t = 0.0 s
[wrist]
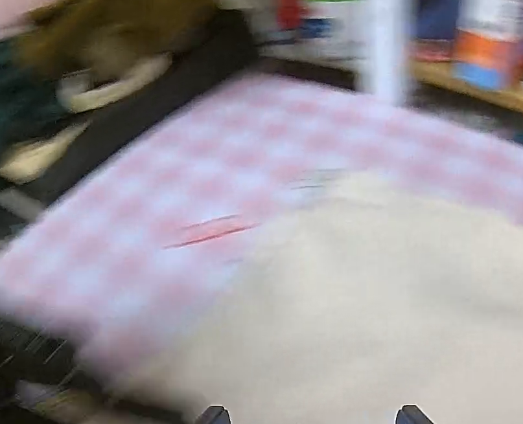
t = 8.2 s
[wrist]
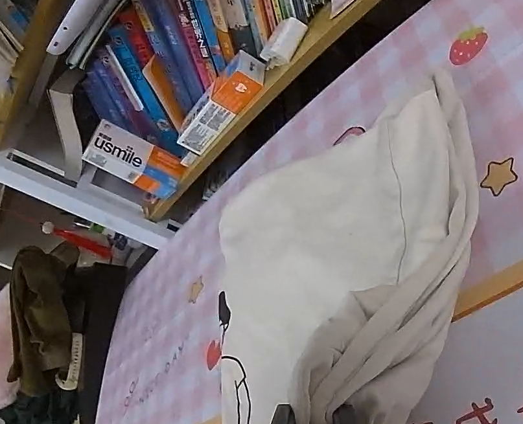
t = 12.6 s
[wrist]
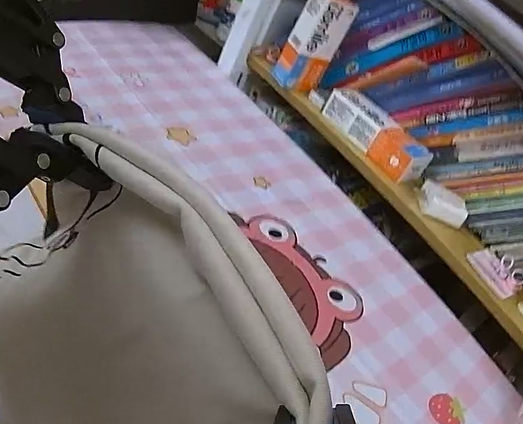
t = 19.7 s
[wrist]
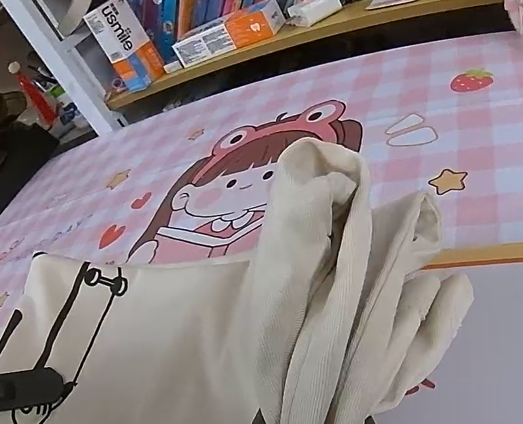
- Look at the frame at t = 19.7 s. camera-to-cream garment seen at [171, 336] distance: 0.200 m.
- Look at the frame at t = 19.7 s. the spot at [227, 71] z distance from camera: 0.672 m.
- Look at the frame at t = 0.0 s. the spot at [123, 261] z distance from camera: 0.378 m.
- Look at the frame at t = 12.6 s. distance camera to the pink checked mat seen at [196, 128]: 0.574 m.
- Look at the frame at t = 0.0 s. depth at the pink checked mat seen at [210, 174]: 0.445 m.
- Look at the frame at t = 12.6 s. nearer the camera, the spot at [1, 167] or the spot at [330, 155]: The spot at [1, 167].
